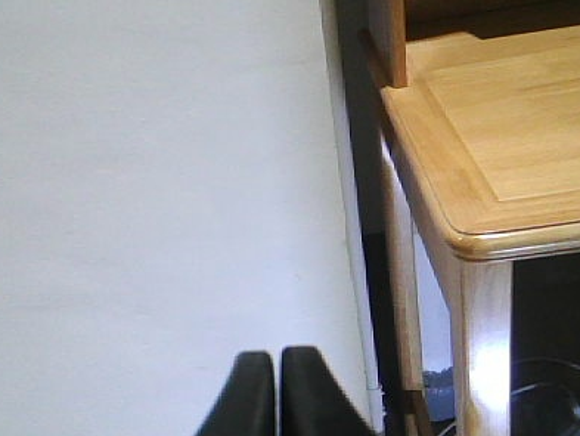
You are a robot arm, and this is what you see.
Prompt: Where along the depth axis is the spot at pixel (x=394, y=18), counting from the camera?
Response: 28.4 inches

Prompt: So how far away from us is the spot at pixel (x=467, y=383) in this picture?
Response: 23.8 inches

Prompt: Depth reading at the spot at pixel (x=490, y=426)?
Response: 24.6 inches

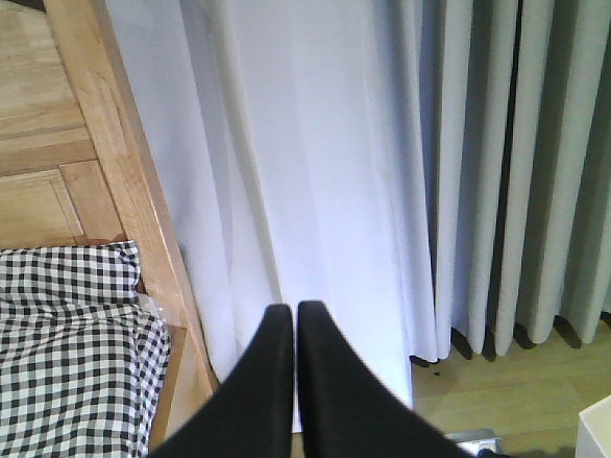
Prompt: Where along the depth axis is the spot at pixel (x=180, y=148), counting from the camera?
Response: 35.8 inches

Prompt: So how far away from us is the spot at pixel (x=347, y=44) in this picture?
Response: 32.2 inches

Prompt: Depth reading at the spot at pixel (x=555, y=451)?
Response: 43.4 inches

